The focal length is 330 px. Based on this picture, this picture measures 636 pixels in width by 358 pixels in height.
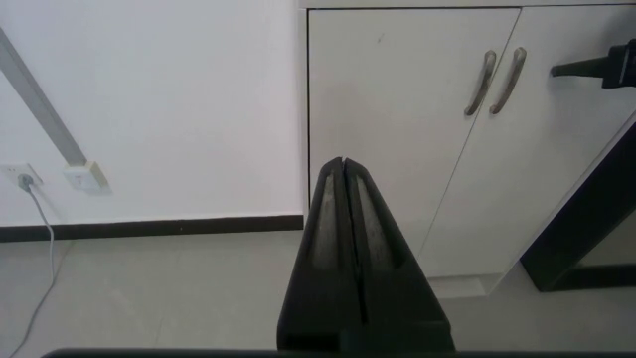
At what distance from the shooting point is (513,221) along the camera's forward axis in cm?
64.2

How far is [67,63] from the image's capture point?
62.8cm

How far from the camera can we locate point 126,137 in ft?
2.473

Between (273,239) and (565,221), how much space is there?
2.524 feet

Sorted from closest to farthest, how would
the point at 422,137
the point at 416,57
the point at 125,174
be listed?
the point at 416,57 < the point at 422,137 < the point at 125,174

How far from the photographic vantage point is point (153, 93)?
68.3cm

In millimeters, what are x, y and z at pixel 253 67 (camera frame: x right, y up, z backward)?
(-126, 232, -656)

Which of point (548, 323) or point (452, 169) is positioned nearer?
point (452, 169)

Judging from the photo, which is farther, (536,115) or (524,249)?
(524,249)

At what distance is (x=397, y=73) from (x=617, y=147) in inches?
22.63

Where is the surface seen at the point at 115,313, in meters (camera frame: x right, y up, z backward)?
(-0.525, -0.344, -0.846)

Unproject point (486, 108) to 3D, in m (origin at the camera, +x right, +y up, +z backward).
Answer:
(0.234, 0.101, -0.447)

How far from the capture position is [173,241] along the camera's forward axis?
0.986m

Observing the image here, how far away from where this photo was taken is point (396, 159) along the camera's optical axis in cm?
49.5

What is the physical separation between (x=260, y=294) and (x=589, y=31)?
844 millimetres

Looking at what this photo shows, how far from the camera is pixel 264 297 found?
0.880 metres

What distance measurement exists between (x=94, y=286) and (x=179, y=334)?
0.963 ft

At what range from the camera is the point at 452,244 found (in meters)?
0.686

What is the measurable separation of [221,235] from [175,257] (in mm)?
142

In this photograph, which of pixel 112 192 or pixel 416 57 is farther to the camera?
pixel 112 192

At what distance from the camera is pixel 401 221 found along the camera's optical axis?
2.009ft

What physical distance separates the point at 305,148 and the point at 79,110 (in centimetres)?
56.4

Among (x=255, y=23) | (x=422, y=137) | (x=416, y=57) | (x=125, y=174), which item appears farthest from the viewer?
(x=125, y=174)
